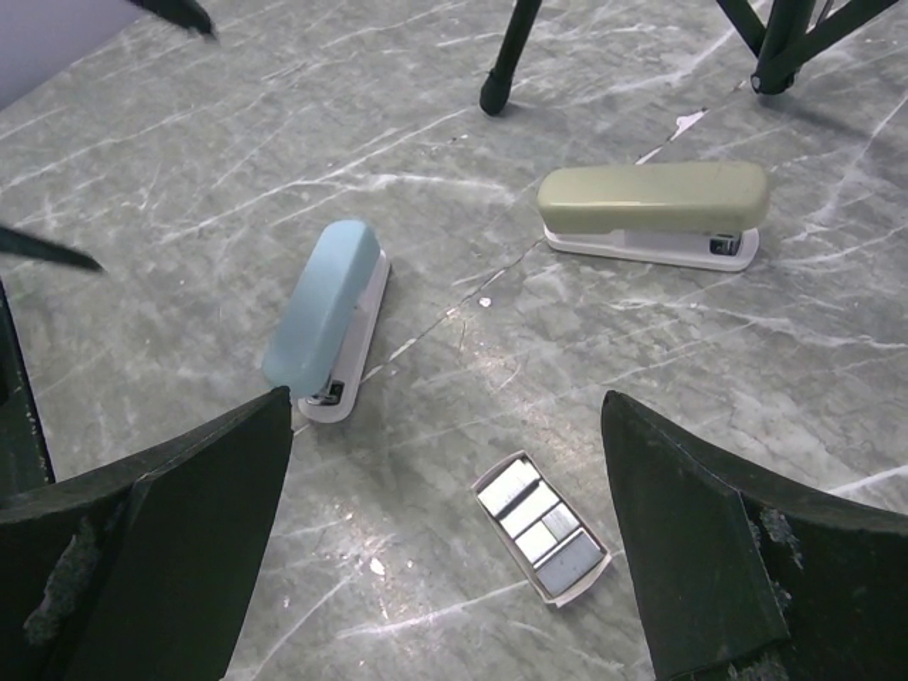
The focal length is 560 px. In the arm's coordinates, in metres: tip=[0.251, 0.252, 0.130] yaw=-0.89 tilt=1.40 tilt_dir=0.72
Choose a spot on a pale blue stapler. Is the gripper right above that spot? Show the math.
Pale blue stapler: at (319, 344)
Going straight down, the gripper lands at: (516, 500)
Gap right in the picture ≈ -0.083 m
Gap up in the picture ≈ 0.068 m
Picture right, in the arm's axes = (cos(yaw), sin(yaw)) = (cos(-0.89), sin(-0.89)) = (0.629, -0.777)
Picture up, in the arm's axes = (-sin(yaw), cos(yaw)) = (0.777, 0.629)
Move = gap right * picture right + gap up * picture up = -0.083 * (0.629, -0.777) + 0.068 * (0.777, 0.629) = (0.001, 0.107) m
Goal = tip + move = (0.251, 0.252) + (0.001, 0.107) = (0.252, 0.359) m
Distance to move = sqrt(0.001^2 + 0.107^2) = 0.107 m
Lined up (within 0.02 m)? 0.107 >= 0.02, so no
